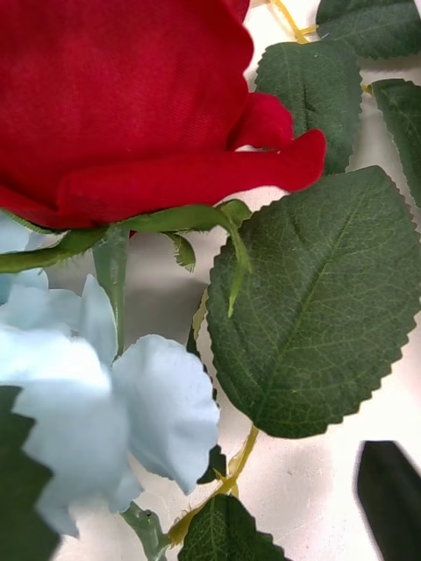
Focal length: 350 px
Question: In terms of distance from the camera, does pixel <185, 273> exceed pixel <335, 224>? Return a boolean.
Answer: true

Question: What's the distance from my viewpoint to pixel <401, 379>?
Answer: About 0.122 m.

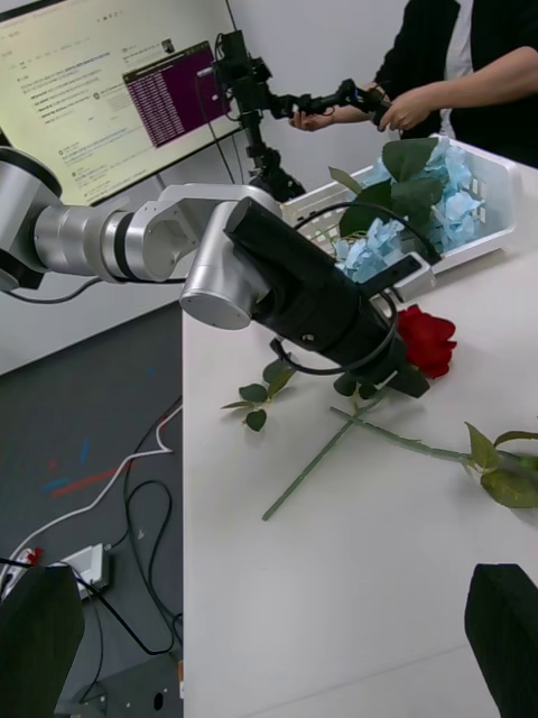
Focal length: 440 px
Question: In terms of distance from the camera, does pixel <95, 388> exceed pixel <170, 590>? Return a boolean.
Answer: true

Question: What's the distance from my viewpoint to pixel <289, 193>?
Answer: About 1.078 m.

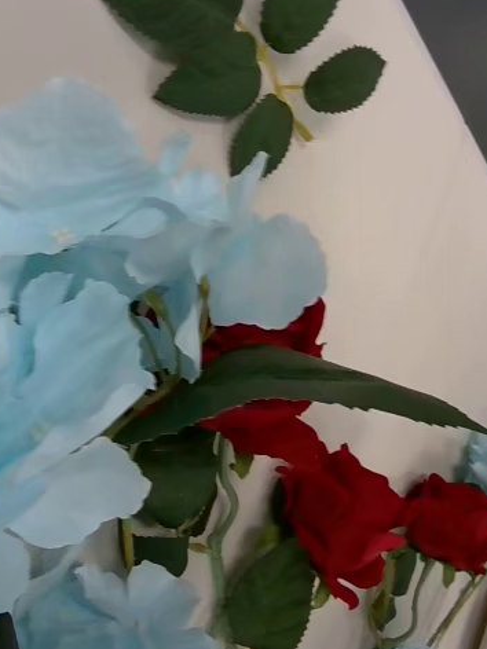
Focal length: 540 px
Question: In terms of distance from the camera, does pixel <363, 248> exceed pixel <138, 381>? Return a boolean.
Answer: true

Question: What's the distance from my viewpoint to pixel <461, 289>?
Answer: About 0.446 m.

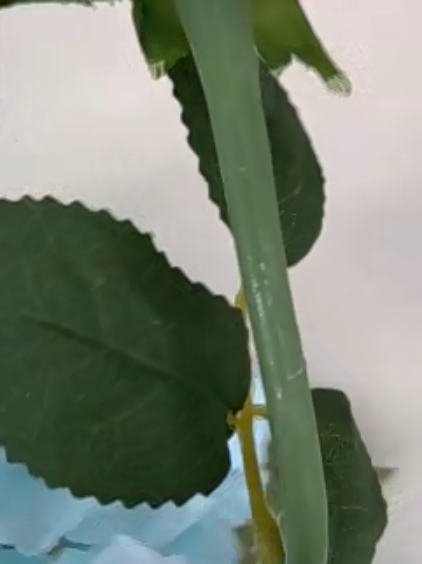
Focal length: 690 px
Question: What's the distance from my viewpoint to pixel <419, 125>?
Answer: About 0.218 m.

